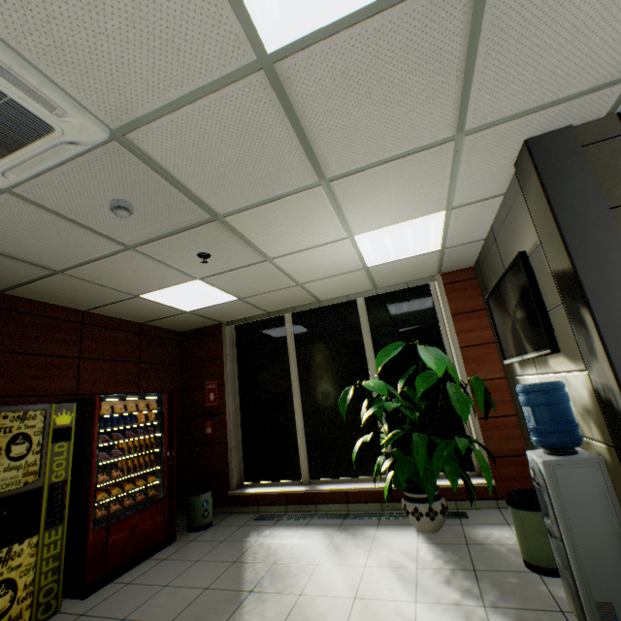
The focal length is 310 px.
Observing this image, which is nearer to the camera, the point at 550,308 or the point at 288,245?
the point at 550,308

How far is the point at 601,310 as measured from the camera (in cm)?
191

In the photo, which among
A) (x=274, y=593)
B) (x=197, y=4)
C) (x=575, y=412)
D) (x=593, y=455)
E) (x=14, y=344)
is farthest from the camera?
(x=14, y=344)

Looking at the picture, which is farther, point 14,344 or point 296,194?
point 14,344

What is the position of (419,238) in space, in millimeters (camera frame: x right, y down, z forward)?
(1273, -843, 3621)

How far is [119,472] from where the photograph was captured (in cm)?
379

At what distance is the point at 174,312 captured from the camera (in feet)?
16.8

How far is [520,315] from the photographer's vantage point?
2908 mm

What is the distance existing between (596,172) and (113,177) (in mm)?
3308

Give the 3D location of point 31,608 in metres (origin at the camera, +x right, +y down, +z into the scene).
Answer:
(-2.47, 2.64, 2.75)

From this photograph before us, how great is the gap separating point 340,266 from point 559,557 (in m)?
3.29

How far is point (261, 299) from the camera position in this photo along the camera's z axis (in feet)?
16.5

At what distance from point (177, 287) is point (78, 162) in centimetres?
225

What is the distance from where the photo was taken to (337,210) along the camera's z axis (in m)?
2.88

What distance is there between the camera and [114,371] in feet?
15.8

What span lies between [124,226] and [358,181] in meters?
2.04

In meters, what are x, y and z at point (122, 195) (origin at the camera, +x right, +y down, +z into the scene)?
(-1.41, -0.86, 2.33)

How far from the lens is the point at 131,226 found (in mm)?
2713

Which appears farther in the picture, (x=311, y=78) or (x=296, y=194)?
(x=296, y=194)

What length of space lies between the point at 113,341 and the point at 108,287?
1373 millimetres

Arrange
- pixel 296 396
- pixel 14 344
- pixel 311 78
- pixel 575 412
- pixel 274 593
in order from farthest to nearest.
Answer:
pixel 296 396, pixel 14 344, pixel 274 593, pixel 575 412, pixel 311 78

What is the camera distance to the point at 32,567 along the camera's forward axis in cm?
281

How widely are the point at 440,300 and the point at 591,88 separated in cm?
318
